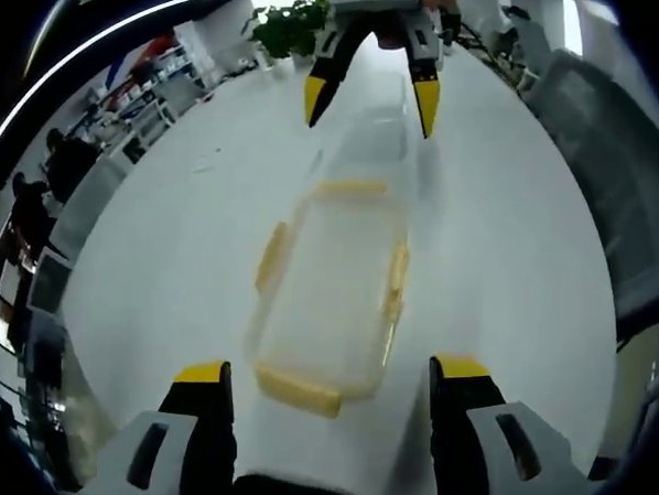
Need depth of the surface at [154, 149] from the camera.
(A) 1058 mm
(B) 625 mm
B
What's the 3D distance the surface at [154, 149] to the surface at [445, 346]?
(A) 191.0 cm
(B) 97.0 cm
B
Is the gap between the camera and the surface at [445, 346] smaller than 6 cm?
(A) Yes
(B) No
B
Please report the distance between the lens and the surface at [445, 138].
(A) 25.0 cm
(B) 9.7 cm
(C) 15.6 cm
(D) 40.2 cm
A
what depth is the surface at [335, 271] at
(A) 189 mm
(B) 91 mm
A
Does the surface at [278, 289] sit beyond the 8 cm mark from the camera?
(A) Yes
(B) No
A
